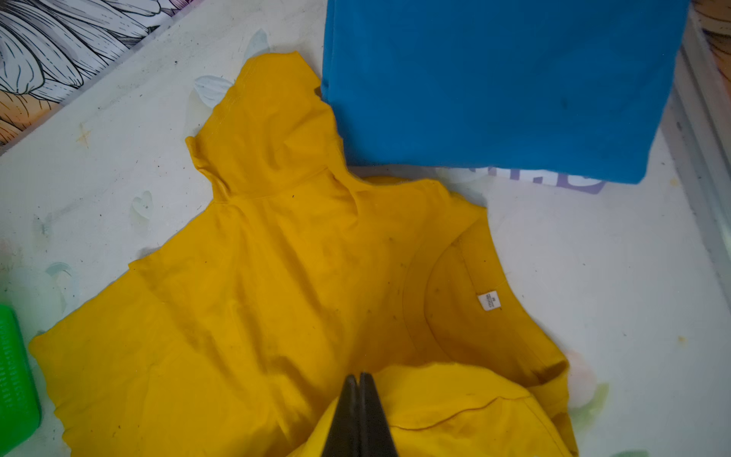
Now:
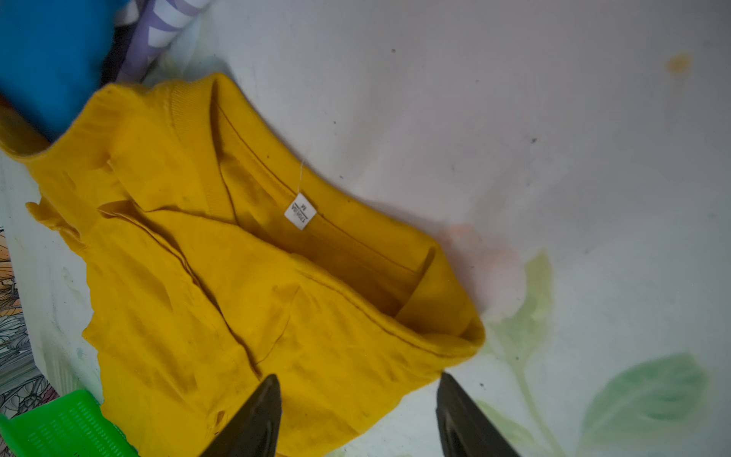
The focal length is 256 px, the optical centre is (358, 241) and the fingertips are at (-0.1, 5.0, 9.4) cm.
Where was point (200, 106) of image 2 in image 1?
[471, 218]
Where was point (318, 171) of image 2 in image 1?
[510, 286]
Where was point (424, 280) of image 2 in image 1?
[554, 380]
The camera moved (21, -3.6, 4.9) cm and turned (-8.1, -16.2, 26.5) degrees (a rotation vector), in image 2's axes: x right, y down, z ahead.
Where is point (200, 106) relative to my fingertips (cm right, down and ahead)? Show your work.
Match in image 1: (471, 218)
Lens distortion: small
Corrected for the turn = (471, 218) rotated by (8.1, 16.2, -26.5) degrees = (539, 95)
Parallax in x = 539 − 200 = 339 px
Pixels from centre = 539 − 358 = 181 px
Depth = (focal length × move right − pixels from centre × move ahead) / parallax = (256 × 21 − 181 × 4.9) / 339 = (5376 − 886.9) / 339 = 4489.1 / 339 = 13.2 cm
Right of the camera ≈ -8.2 cm
Down from the camera ≈ -6.6 cm
Offset = (right, down, depth) − fingertips = (-8.2, -6.6, 13.2) − (-0.1, 5.0, 9.4) = (-8.1, -11.6, 3.8) cm
Would closing now pinch that exact spot? no
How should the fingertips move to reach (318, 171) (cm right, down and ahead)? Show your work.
Match in image 1: (510, 286)
Lens distortion: small
Corrected for the turn = (510, 286) rotated by (8.1, 16.2, -26.5) degrees = (627, 146)
Parallax in x = 627 − 318 = 309 px
Pixels from centre = 627 − 358 = 269 px
Depth = (focal length × move right − pixels from centre × move ahead) / parallax = (256 × 21 − 269 × 4.9) / 309 = (5376 − 1318.1) / 309 = 4057.9 / 309 = 13.1 cm
Right of the camera ≈ -2.0 cm
Down from the camera ≈ -3.4 cm
Offset = (right, down, depth) − fingertips = (-2.0, -3.4, 13.1) − (-0.1, 5.0, 9.4) = (-1.9, -8.4, 3.7) cm
Would closing now pinch that exact spot? no
